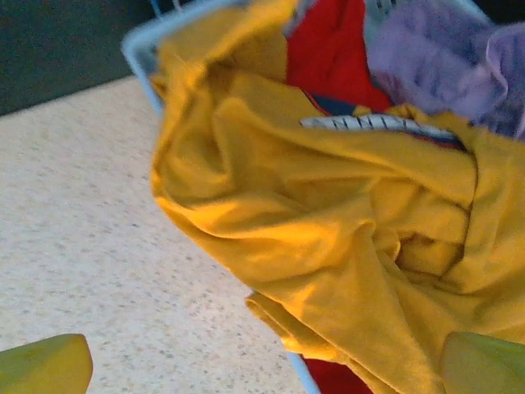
In the wrist camera view, aligning the jaws with the crumpled red t-shirt at pixel (325, 54) takes a move of 0.058 metres to the right and 0.066 metres up.
The gripper's remaining advance to be level with the lavender t-shirt at pixel (456, 59) is 0.237 metres.
Ignoring sideways offset, the mustard-yellow t-shirt at pixel (330, 208) is ahead of the fingertips along the tool axis by 0.114 metres.
To line the gripper up with the mustard-yellow t-shirt at pixel (330, 208), it needs to move 0.038 metres to the right.
The planar move that aligns the end effector with the lavender t-shirt at pixel (456, 59) is 0.154 metres to the right and 0.064 metres up.
